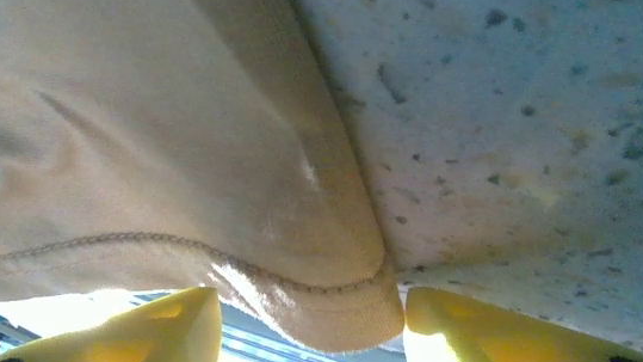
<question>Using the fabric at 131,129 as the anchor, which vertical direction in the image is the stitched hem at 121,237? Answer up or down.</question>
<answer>down</answer>
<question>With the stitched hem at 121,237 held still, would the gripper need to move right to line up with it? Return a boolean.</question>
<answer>False</answer>
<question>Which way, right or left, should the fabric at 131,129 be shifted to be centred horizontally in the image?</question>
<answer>right</answer>
